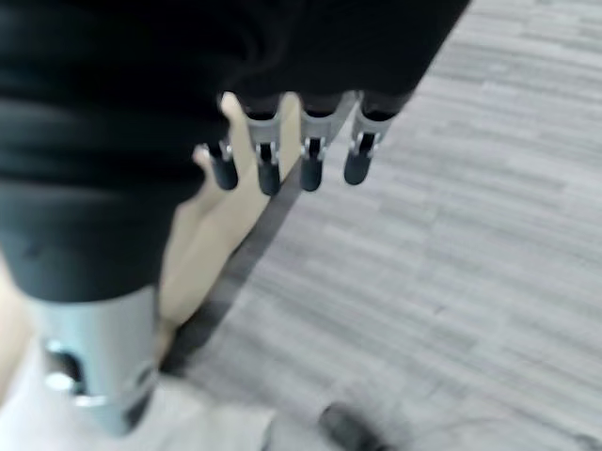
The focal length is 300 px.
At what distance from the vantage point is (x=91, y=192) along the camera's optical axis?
0.055 metres

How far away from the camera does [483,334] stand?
56.1 centimetres

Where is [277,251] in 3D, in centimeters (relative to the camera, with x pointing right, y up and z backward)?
(-2.2, -2.9, -73.4)

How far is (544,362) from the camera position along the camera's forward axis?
52.3 centimetres

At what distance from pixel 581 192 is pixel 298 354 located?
733 millimetres

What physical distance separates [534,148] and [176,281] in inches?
35.73

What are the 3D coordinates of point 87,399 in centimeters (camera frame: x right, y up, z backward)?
(-4.5, -3.6, -6.7)

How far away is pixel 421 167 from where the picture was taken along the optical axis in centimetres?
78.0

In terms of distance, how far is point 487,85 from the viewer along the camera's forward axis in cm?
89.4

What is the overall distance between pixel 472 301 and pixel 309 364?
0.347 metres

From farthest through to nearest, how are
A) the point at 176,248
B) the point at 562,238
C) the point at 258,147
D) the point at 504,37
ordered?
the point at 504,37 > the point at 562,238 > the point at 176,248 > the point at 258,147

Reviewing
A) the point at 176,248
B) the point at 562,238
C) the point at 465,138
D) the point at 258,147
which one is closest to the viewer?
the point at 258,147

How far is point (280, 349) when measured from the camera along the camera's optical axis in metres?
0.615

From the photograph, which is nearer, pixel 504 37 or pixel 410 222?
pixel 410 222

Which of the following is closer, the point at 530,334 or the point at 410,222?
the point at 530,334

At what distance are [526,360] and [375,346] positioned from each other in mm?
258

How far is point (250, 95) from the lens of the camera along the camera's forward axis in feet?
0.274

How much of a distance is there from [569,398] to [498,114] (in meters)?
0.713

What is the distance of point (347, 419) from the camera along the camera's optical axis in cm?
53.7

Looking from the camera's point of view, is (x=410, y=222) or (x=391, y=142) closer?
(x=410, y=222)

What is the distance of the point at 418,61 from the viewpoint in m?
0.071

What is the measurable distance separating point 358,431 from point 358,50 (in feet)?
1.989

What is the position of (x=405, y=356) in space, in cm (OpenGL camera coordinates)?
(22.6, -22.2, -56.6)
